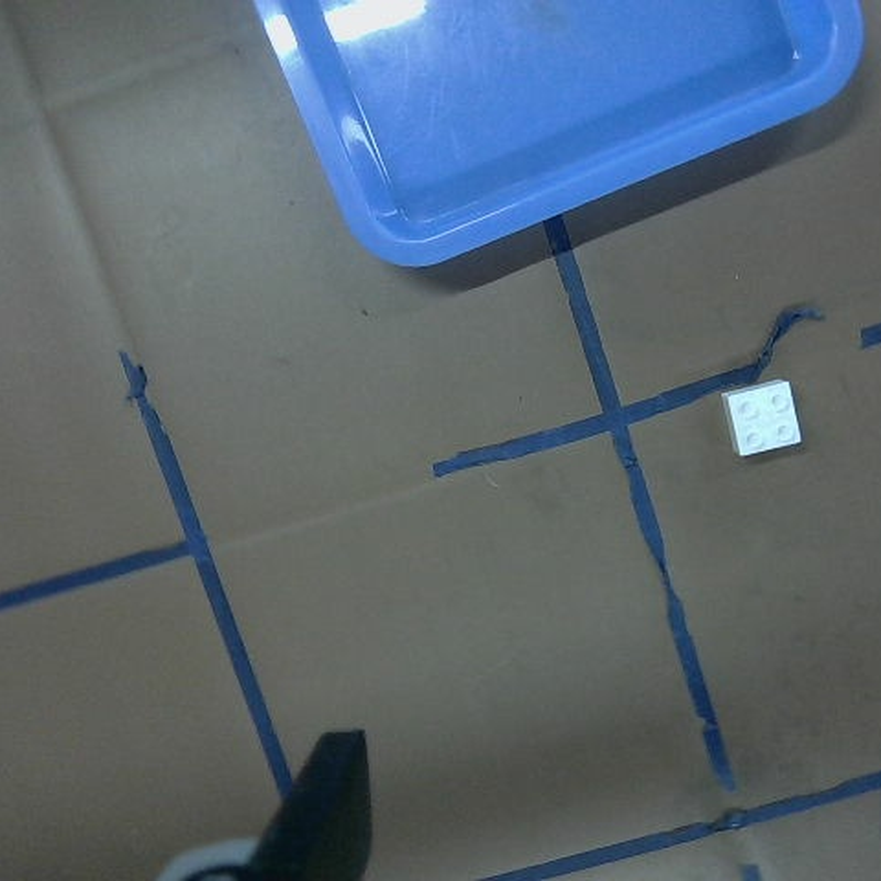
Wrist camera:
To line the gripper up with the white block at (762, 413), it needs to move 4 in right.
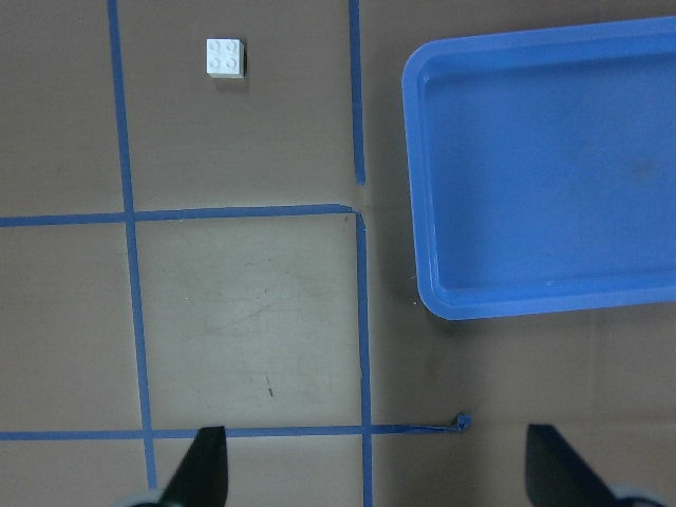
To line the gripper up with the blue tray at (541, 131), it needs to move 7 in right.
